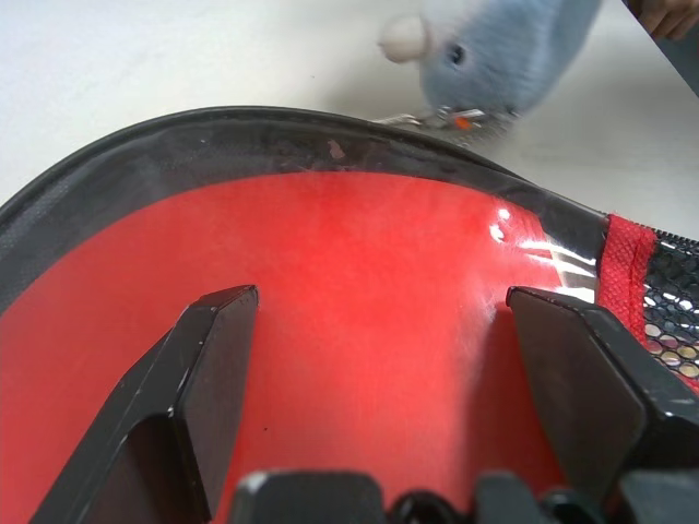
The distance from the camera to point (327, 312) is 10.8 cm.
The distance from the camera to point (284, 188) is 13.0 cm.
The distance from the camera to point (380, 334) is 10.5 cm.
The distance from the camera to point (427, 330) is 10.5 cm.
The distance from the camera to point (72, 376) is 10.0 cm.
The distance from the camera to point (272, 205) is 12.7 cm.
